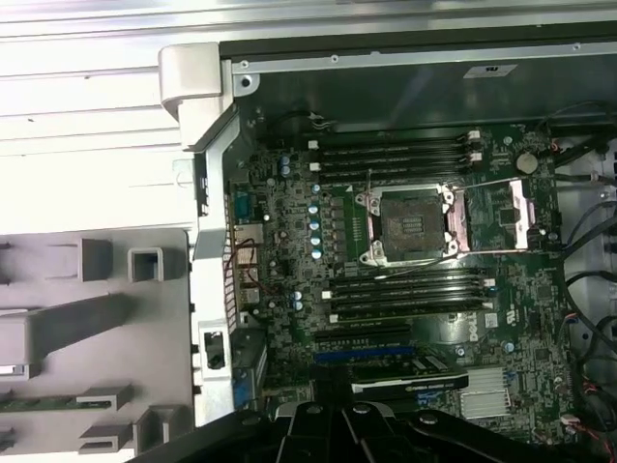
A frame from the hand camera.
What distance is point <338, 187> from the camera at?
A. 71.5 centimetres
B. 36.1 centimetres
B
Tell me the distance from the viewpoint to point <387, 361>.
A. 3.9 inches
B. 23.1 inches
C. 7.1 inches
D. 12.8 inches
D
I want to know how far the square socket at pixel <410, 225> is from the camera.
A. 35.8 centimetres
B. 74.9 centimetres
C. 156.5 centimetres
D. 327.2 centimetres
A
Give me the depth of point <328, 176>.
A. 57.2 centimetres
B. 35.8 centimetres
B
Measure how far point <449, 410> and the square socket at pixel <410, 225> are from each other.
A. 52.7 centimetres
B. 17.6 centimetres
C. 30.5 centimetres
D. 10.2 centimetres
B
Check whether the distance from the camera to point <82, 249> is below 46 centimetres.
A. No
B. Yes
B
